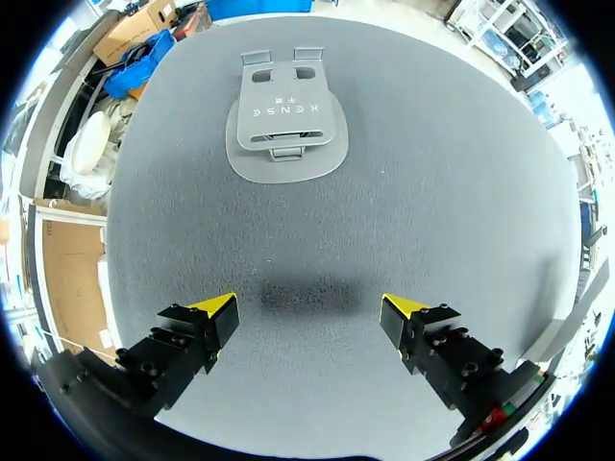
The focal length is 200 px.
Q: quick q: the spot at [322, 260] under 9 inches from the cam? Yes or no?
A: Yes.
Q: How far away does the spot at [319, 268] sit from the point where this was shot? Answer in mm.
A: Around 120 millimetres.
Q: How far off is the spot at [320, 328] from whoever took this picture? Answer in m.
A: Around 0.118 metres.
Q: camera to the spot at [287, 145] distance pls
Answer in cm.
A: Around 10.7 centimetres.
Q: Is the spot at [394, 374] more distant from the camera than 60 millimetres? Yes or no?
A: Yes.
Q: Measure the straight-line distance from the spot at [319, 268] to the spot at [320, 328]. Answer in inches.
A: Around 1.6 inches.
